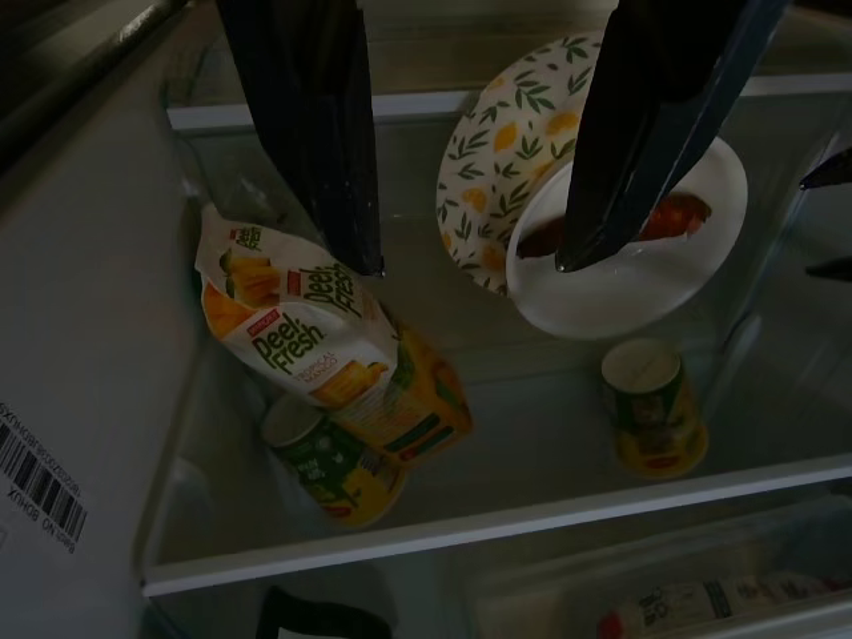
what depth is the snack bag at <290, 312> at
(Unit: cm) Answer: 21.7 cm.
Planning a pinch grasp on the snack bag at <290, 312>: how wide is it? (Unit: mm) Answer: 57 mm.
